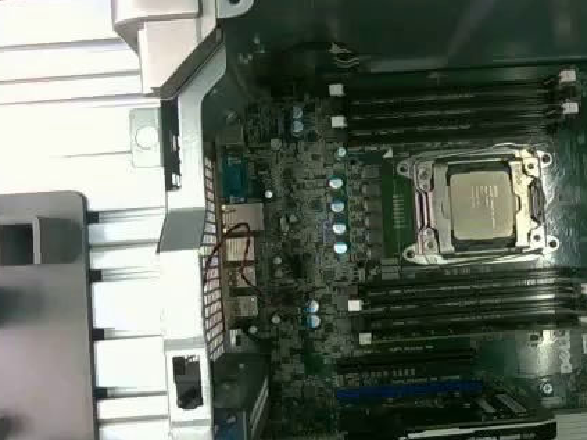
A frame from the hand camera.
does the spot at (243, 79) exceed 50 centimeters in distance from the camera
=> no
From the camera, how far is the processor socket at (478, 203)?
=> approx. 34.5 centimeters
What distance is the spot at (379, 396) from the camera at?
=> approx. 34.1 centimeters
If I'm looking through this camera, how far away is the spot at (390, 103)?
=> approx. 35.7 centimeters
What distance is the spot at (414, 127) from the camera at?
=> approx. 35.6 centimeters
